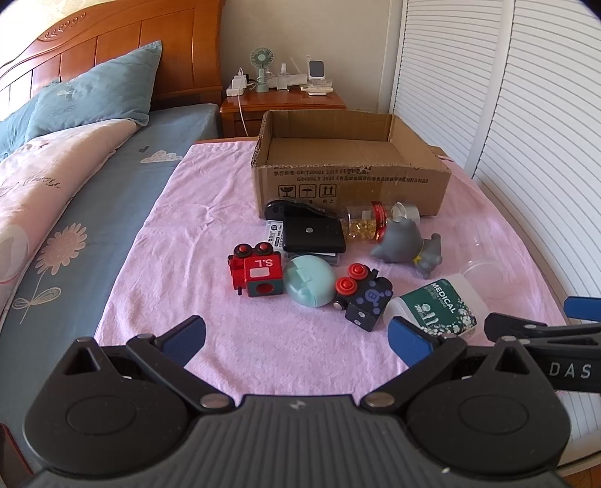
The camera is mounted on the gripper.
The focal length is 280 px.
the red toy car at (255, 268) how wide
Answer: The red toy car at (255, 268) measures 2.0 inches across.
